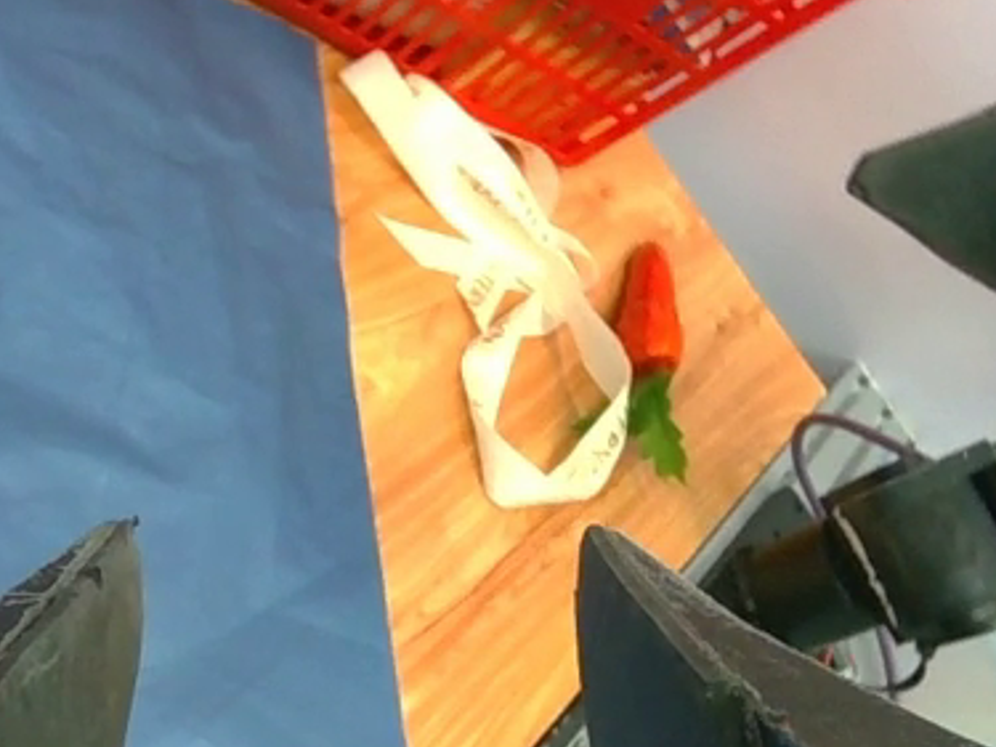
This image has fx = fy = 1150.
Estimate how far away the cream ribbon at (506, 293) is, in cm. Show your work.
Actual size ≈ 24.1 cm
Edges: (424, 79), (586, 498)
Size in the image = √((586 - 424)² + (498 - 79)²) = 449 px
Depth = focal length × actual size / size in the image = 1150 × 24.1 / 449 = 61.7 cm
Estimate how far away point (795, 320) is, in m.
0.876
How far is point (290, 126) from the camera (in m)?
0.583
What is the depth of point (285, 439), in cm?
48.4
